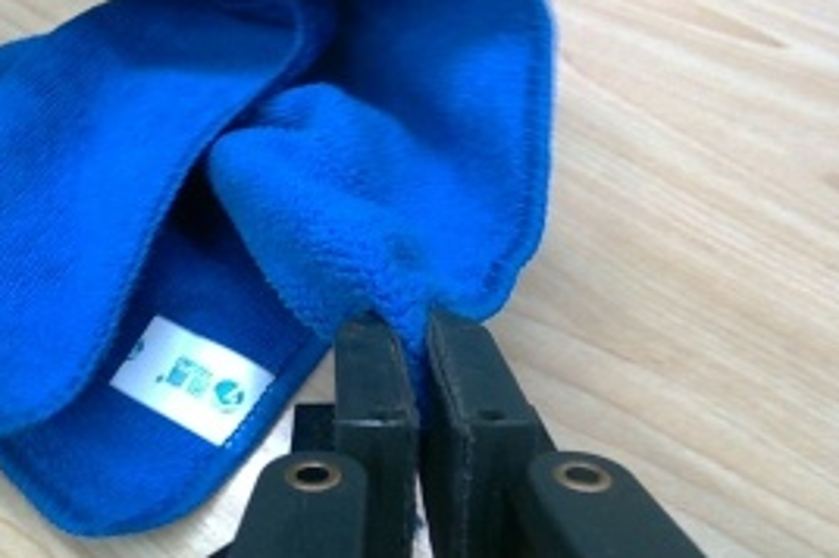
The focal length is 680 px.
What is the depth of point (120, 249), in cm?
15.1
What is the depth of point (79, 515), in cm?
14.7
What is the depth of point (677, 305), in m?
0.175
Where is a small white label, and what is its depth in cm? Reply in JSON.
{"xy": [192, 374], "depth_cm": 16.6}
